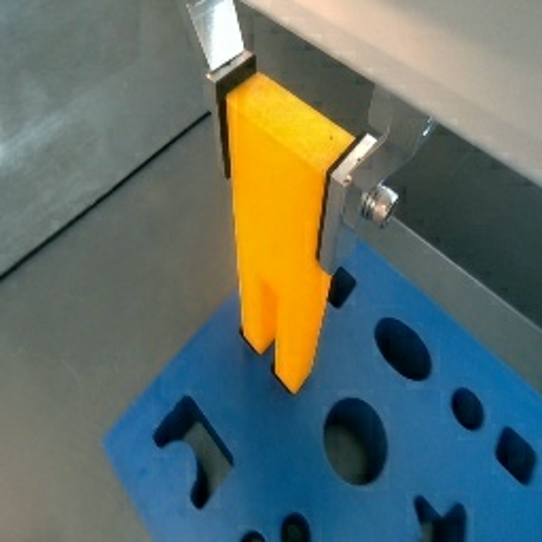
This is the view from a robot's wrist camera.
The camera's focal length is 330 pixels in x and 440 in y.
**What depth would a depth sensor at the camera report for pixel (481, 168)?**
~30.1 cm

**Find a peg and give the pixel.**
(276, 233)

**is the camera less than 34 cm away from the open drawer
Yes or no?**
I can't find the open drawer in this picture.

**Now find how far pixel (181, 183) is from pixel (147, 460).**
~24.8 cm

